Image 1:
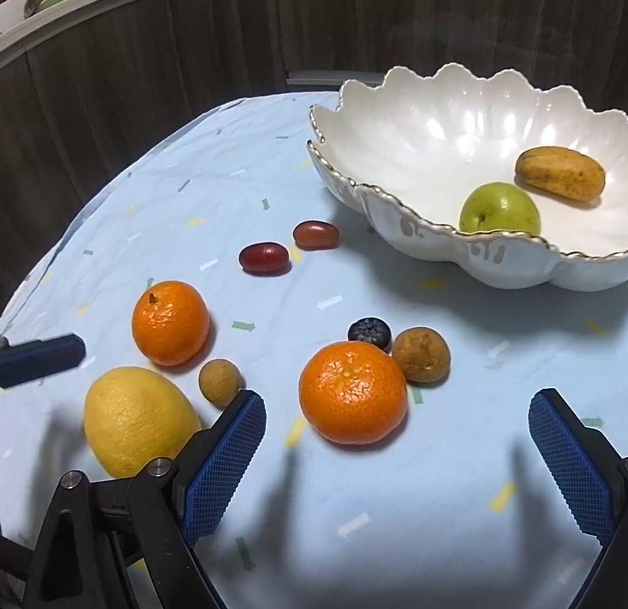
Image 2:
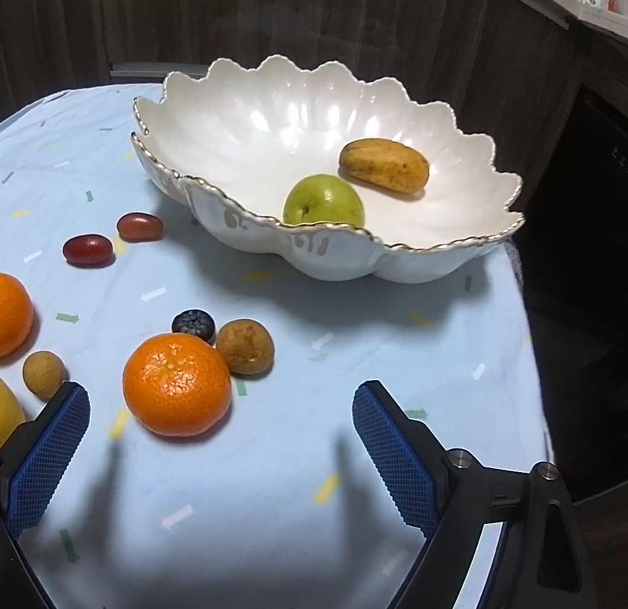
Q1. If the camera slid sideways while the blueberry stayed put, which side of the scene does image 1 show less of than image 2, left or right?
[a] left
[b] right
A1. b

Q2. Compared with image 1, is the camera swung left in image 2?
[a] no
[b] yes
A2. a

